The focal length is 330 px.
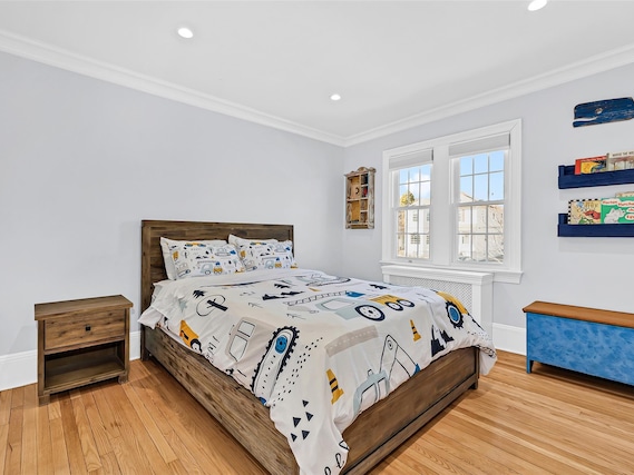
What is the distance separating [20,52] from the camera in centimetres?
242

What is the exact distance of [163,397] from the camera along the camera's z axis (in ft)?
7.50

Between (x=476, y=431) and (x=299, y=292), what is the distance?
134 cm

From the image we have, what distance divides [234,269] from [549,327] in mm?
2690

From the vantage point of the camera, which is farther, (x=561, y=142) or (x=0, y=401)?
(x=561, y=142)

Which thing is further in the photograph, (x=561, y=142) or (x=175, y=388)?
(x=561, y=142)

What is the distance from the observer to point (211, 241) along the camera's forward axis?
323 centimetres

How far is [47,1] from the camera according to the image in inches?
78.9

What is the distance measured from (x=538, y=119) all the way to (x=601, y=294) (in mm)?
1600

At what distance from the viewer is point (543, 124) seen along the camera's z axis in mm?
3057

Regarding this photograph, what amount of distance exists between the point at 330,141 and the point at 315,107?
104cm

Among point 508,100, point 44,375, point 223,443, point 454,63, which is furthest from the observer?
point 508,100

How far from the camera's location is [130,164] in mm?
2936

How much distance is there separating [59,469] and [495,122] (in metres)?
4.17

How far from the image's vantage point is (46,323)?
2156mm

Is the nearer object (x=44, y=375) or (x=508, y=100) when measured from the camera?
(x=44, y=375)

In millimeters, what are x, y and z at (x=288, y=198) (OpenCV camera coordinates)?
(-369, -494, 4220)

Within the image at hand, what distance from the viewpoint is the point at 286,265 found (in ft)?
11.5

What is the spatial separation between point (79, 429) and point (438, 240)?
353 centimetres

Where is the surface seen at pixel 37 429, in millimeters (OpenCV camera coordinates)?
(-1620, 1116, 1904)

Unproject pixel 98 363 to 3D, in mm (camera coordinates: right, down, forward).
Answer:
(-1721, 991, 2599)

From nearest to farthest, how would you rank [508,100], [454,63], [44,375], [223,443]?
[223,443] → [44,375] → [454,63] → [508,100]

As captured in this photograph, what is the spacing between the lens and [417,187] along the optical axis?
4.15 metres
